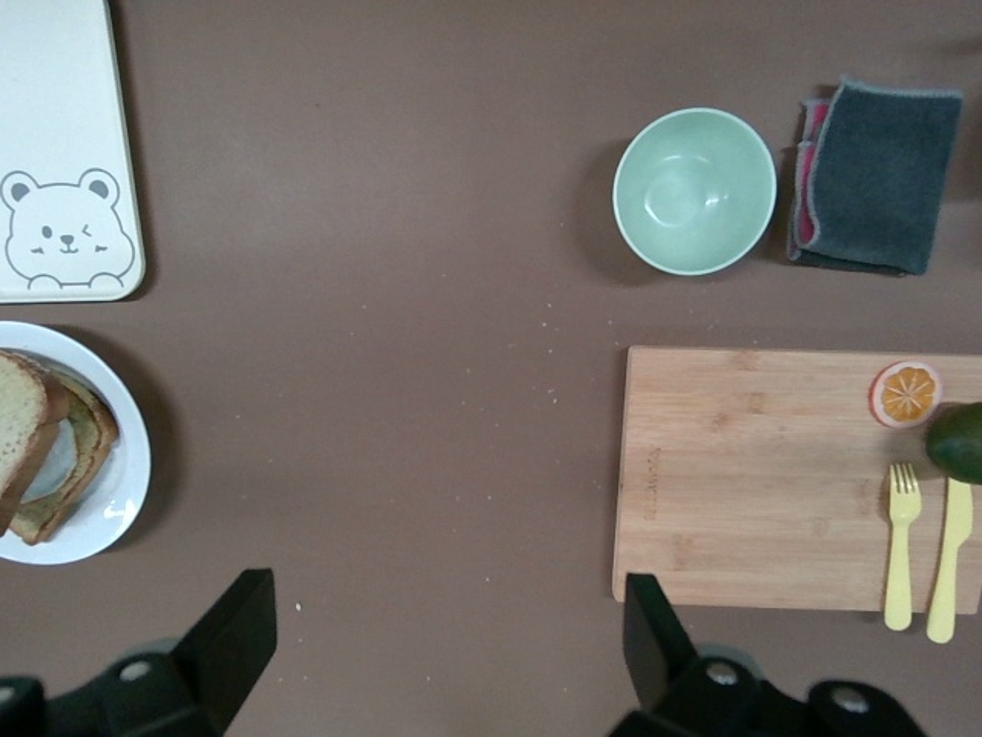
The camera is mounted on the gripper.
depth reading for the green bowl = 47.4 cm
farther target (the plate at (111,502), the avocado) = The plate
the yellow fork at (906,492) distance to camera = 50.9 cm
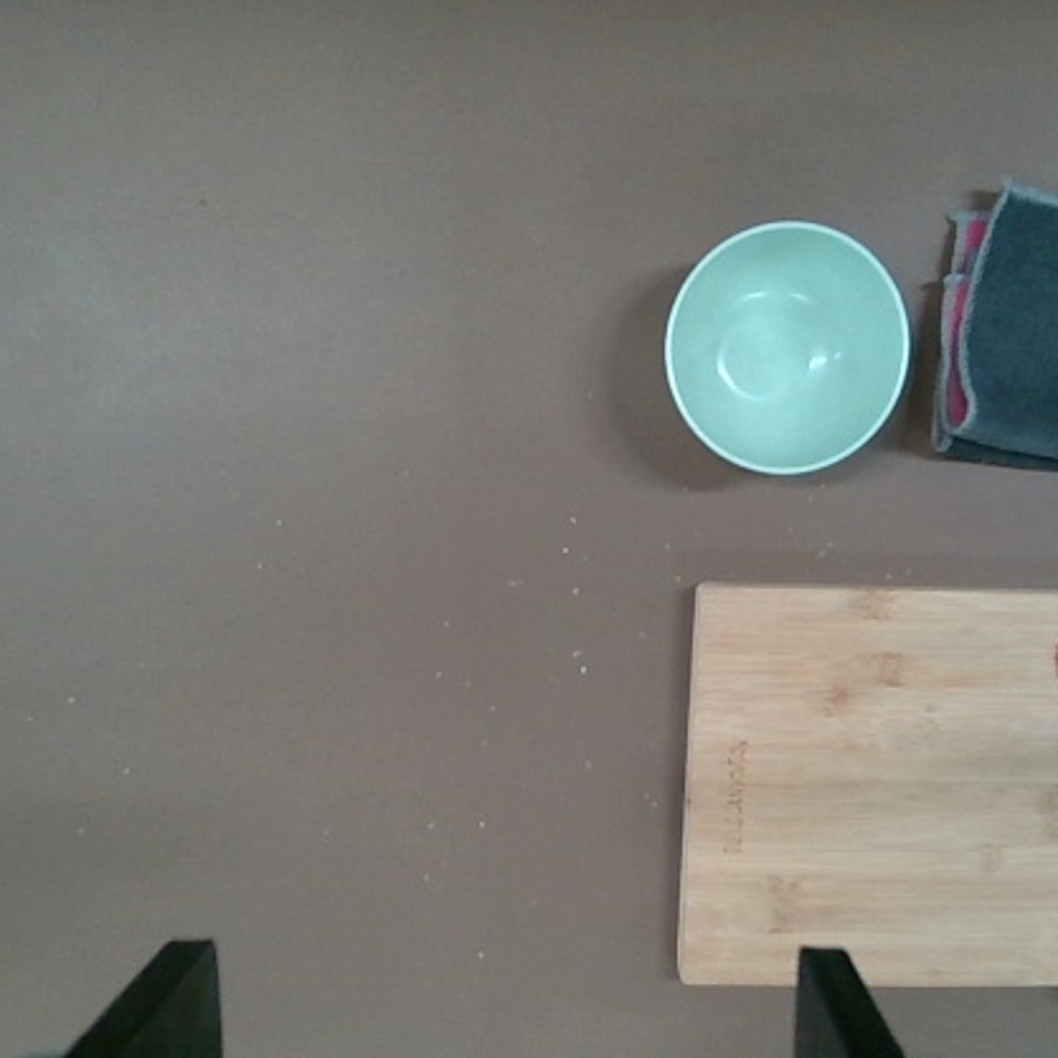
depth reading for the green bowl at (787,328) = 51.6 cm
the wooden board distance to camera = 55.7 cm
